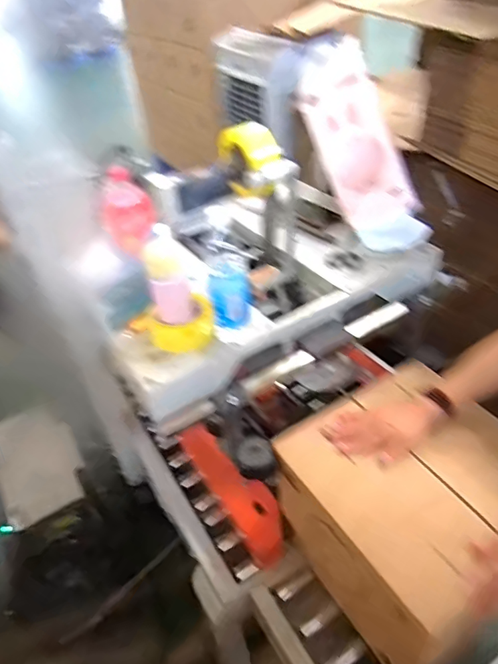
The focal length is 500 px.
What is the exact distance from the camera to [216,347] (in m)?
0.876

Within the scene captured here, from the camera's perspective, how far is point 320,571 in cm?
87.7

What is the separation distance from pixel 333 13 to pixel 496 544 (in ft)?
5.767

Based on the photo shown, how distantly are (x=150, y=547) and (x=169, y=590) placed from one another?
0.128 meters

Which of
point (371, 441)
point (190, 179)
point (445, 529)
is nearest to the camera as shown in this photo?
point (445, 529)

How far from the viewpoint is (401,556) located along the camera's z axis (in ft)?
2.451

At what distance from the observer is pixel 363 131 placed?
1.035 m

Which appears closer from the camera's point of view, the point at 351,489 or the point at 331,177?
the point at 351,489

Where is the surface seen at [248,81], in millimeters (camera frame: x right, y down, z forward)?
(-1, -1026, 2038)

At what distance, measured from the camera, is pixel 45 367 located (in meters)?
2.076

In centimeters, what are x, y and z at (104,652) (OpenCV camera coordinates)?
(-39.4, 87.0, 134.9)

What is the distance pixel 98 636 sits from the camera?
1.368m

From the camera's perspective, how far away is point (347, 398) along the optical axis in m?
0.922

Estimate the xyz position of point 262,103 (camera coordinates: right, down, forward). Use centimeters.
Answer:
(5.6, -93.8, 203.7)

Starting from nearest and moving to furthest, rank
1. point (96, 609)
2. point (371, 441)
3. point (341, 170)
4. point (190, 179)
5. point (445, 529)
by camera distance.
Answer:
point (445, 529) < point (371, 441) < point (341, 170) < point (190, 179) < point (96, 609)

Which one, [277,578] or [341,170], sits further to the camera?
[341,170]

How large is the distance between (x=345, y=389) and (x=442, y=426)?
0.606ft

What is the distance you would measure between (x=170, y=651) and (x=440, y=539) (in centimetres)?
94.6

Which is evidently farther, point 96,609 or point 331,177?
point 96,609

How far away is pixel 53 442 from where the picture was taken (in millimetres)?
1215

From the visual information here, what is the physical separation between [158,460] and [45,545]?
29.5 centimetres

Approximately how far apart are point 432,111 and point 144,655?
1687 mm

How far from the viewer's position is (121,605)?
4.589 ft
